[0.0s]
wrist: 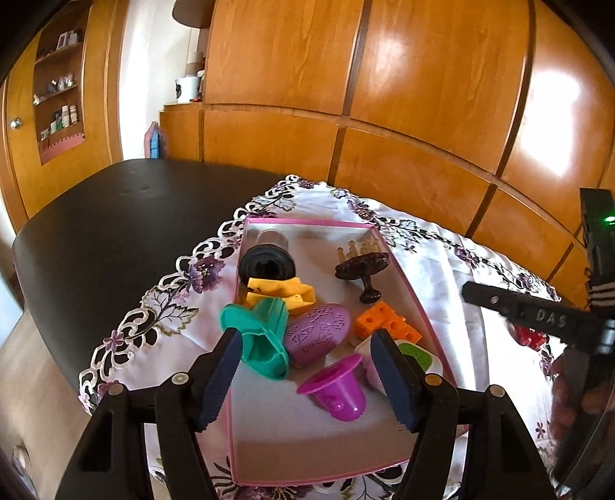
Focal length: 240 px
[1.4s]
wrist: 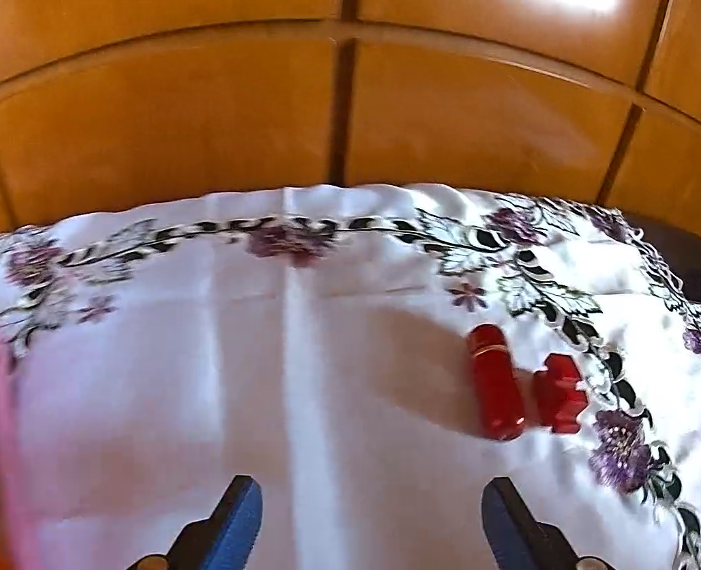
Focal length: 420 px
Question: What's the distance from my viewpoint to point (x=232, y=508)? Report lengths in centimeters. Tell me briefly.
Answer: Maybe 8.9 centimeters.

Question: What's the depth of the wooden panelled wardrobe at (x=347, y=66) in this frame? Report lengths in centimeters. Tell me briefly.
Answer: Somewhere near 38.2 centimeters.

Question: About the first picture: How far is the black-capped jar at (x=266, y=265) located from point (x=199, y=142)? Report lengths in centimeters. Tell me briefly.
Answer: roughly 55.7 centimeters

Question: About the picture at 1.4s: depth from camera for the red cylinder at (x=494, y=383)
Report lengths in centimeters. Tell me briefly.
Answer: Maybe 21.2 centimeters.

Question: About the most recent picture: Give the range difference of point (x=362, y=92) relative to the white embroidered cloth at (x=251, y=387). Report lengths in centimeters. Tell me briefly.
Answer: By about 18.6 centimeters.

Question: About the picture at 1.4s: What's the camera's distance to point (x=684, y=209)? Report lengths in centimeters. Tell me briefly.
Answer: About 57.1 centimeters from the camera.

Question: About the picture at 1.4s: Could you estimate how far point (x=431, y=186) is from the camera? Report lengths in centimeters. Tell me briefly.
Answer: 42.3 centimeters, roughly.

